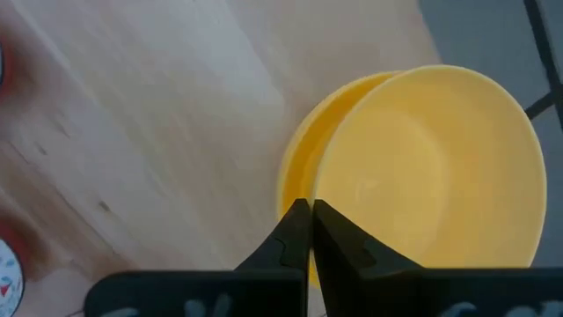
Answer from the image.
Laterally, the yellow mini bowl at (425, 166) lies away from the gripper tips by 67 mm right.
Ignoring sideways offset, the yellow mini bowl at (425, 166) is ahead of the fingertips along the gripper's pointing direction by 47 mm.
